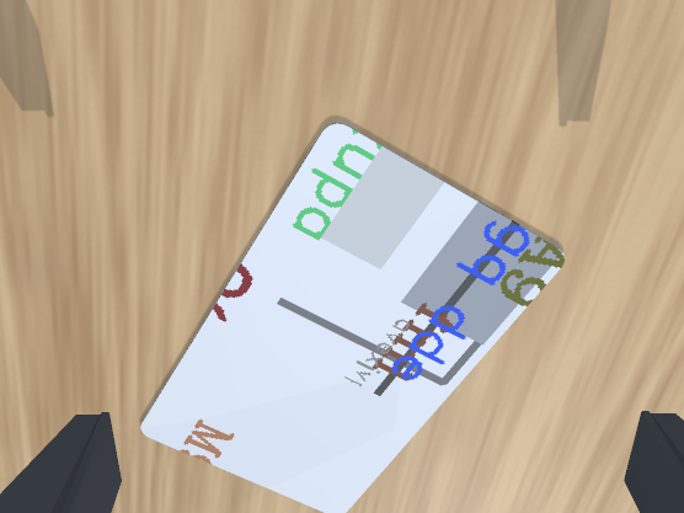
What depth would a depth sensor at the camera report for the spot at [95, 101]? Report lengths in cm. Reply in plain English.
Somewhere near 12.7 centimeters.
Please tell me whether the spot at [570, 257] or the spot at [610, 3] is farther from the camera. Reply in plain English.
The spot at [570, 257] is the farther one.
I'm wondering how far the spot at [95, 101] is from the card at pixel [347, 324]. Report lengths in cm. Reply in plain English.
It comes to 6.5 centimeters.
